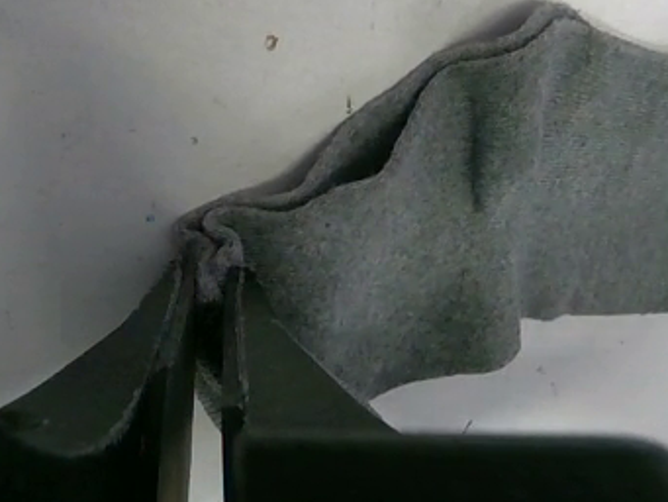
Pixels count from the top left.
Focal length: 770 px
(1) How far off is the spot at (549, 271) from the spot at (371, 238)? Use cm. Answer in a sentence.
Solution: The distance of the spot at (371, 238) from the spot at (549, 271) is about 8.3cm.
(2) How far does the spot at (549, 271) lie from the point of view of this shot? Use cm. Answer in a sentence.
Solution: Looking through the camera, the spot at (549, 271) is about 23.3cm away.
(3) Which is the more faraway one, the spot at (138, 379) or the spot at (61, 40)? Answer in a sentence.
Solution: For the spot at (138, 379) versus the spot at (61, 40), the deeper object is the spot at (61, 40).
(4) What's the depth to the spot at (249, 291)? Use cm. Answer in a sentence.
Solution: The estimated depth of the spot at (249, 291) from the camera is 12.5cm.
